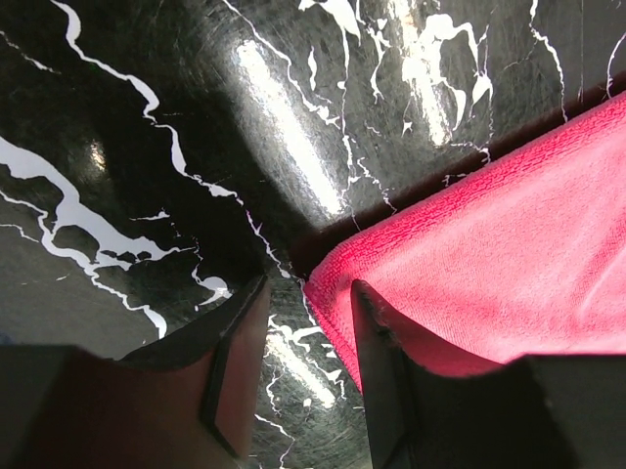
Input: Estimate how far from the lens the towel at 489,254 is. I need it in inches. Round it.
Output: That's 7 inches.
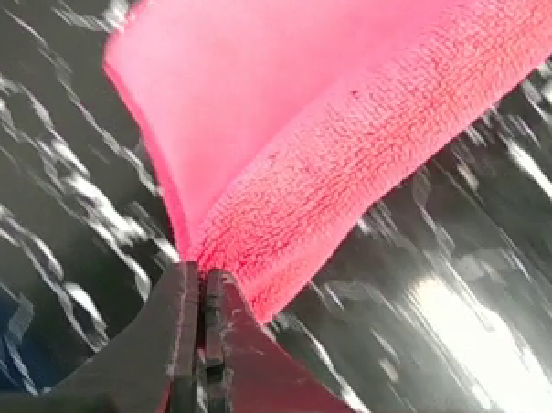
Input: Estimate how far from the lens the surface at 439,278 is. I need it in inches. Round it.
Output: That's 19 inches.
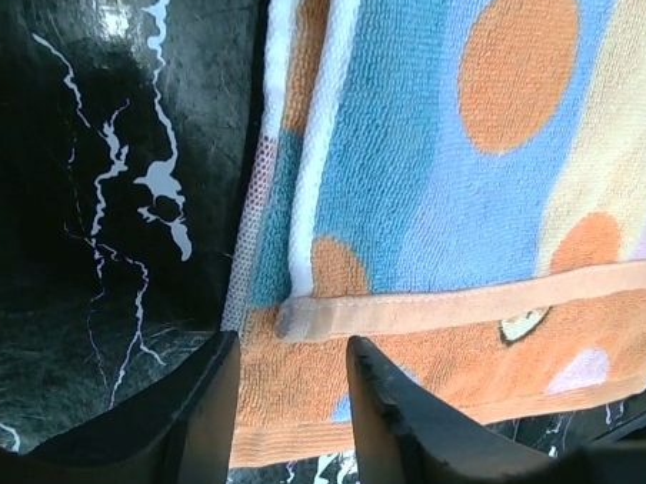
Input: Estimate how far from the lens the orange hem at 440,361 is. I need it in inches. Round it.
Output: That's 8 inches.
